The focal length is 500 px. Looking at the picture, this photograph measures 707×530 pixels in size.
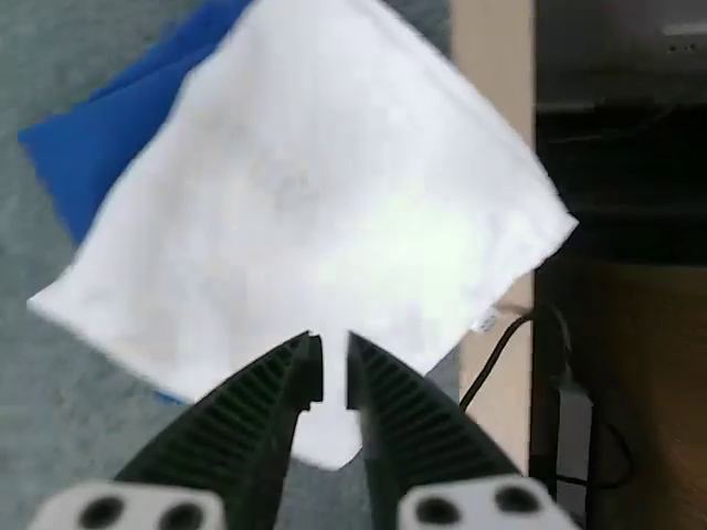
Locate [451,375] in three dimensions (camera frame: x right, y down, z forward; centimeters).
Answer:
(5.6, 6.3, 26.7)

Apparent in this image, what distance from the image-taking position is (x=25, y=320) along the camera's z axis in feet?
0.939

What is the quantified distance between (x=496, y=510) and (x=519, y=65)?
219 mm

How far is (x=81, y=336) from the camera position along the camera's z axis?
28.2cm

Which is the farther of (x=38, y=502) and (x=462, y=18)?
(x=38, y=502)

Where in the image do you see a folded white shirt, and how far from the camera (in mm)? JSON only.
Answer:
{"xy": [299, 211], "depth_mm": 251}

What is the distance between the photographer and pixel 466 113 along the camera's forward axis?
0.787 feet

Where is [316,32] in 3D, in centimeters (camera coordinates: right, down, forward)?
(-1.4, -10.6, 23.7)

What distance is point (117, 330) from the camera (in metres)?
0.263

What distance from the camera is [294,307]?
25.9 cm

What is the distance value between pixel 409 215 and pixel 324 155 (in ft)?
0.169

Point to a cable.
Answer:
(497, 353)

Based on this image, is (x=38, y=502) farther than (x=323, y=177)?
Yes

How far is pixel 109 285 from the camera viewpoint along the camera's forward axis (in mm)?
260

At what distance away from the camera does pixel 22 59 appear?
26.6 cm

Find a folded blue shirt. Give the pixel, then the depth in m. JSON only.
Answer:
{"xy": [101, 133], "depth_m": 0.258}

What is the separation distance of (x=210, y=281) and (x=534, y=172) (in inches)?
6.72

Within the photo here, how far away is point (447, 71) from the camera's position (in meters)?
0.236

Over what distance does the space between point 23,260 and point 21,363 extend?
0.061 metres
